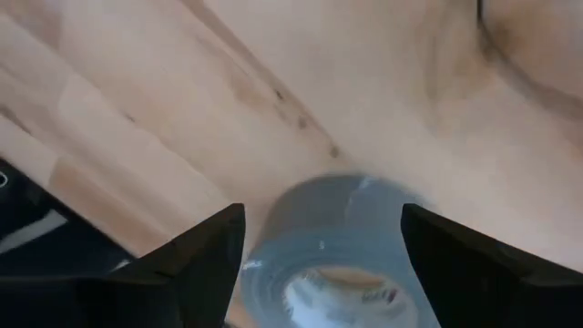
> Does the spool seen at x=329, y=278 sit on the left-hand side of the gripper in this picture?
no
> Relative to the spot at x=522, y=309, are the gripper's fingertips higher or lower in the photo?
In the photo, the gripper's fingertips appear higher than the spot at x=522, y=309.
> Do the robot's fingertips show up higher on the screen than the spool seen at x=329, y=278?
Yes.
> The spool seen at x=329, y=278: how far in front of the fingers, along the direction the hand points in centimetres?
6.6 cm in the pointing direction.
